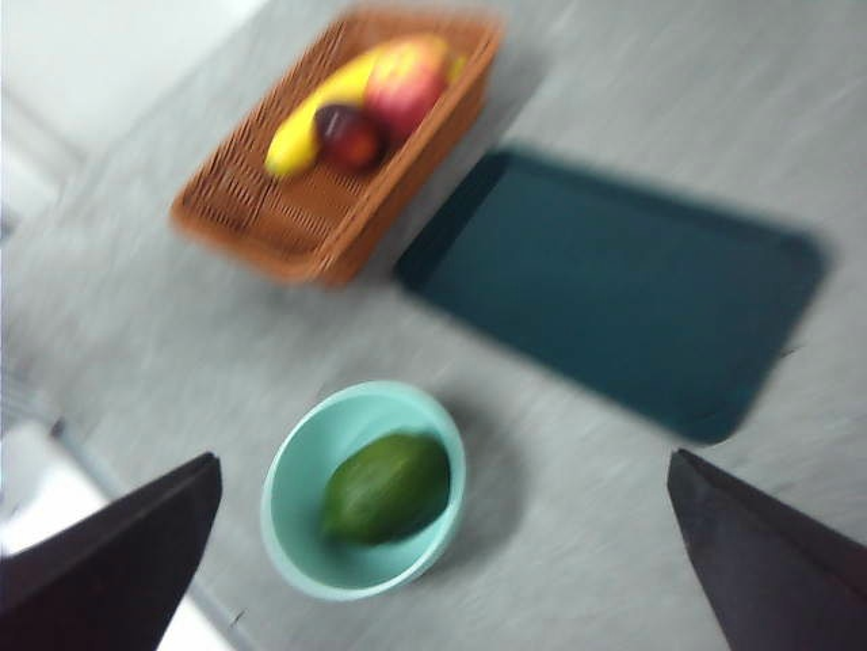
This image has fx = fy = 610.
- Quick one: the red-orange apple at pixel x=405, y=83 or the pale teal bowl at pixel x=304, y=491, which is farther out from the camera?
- The more distant is the red-orange apple.
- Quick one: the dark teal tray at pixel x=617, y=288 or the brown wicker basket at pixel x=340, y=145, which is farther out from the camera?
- The more distant is the brown wicker basket.
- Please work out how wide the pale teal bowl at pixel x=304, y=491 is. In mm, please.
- Looks like 115 millimeters.
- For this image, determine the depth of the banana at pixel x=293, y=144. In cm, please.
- Its depth is about 55.0 centimeters.
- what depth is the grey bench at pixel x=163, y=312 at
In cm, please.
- I'd say 55.5 centimeters.
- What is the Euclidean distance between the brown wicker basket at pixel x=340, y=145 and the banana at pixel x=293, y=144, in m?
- That's roughly 0.059 meters.
